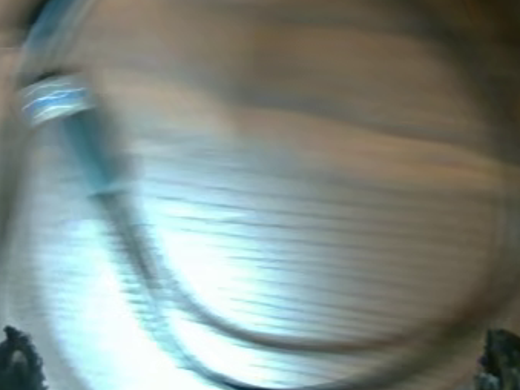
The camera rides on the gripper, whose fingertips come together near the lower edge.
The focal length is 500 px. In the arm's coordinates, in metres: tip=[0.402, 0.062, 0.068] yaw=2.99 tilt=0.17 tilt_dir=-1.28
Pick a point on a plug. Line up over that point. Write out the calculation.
Plug: pixel (52, 97)
Where the gripper would land: (267, 239)
Gap right in the image ≈ -0.071 m
Gap up in the image ≈ 0.047 m
Image right, in the arm's axes = (cos(yaw), sin(yaw)) = (cos(2.99), sin(2.99)) = (-0.989, 0.151)
Image up, in the arm's axes = (-sin(yaw), cos(yaw)) = (-0.151, -0.989)
Move = gap right × image right + gap up × image up = -0.071 × (-0.989, 0.151) + 0.047 × (-0.151, -0.989) = (0.063, -0.057) m
Goal = tip + move = (0.402, 0.062) + (0.063, -0.057) = (0.465, 0.005) m
Length of the move = √(0.063² + (-0.057)²) = 0.085 m
Lined up before moving (within 0.02 m)? 0.085 ≥ 0.02, so no
